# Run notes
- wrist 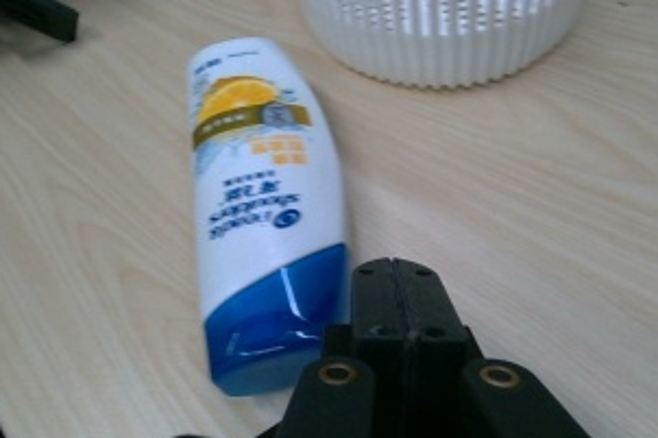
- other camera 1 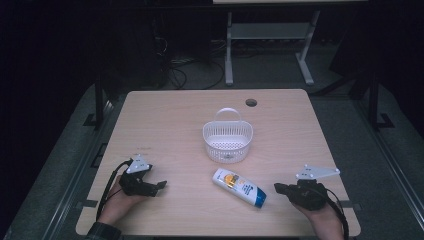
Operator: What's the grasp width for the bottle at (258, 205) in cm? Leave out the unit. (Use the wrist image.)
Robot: 5.4
